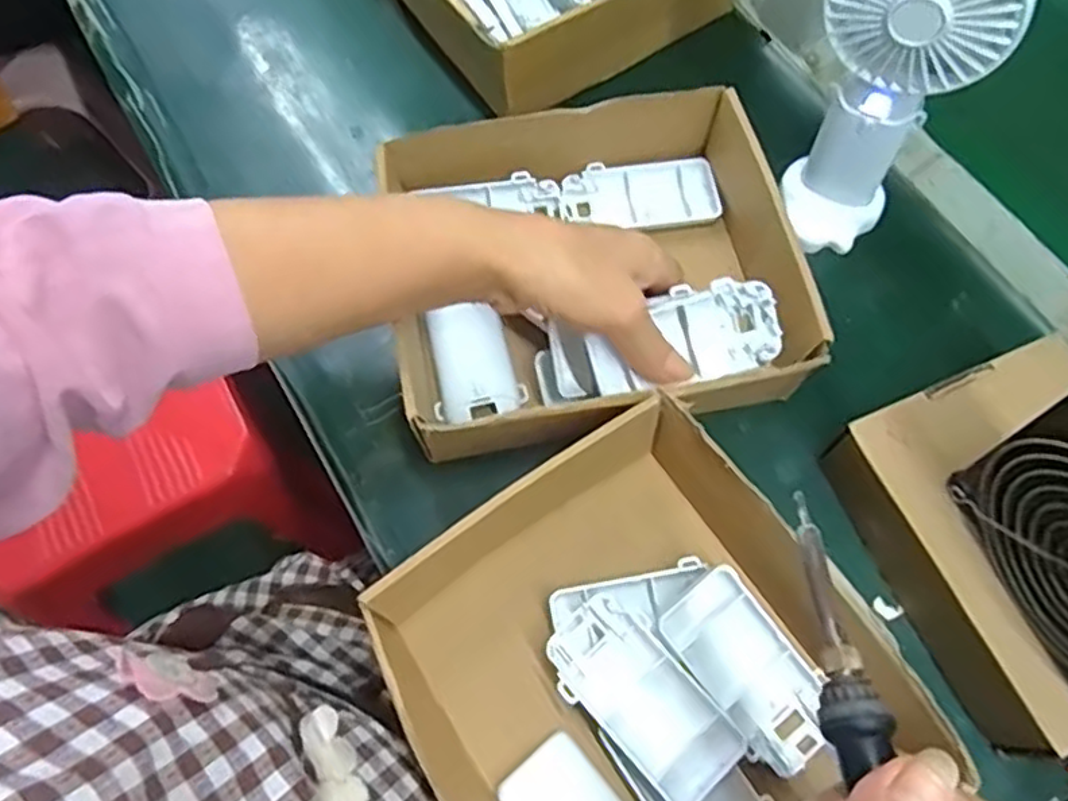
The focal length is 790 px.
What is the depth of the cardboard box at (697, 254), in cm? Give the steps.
Opposite edges: (394, 353), (813, 276)
Actual span ≈ 24.2 cm
Span in the image = √((813 - 394)² + (353 - 276)²) = 426 px
Distance = focal length × actual span / span in the image = 790 × 24.2 / 426 = 44.9 cm
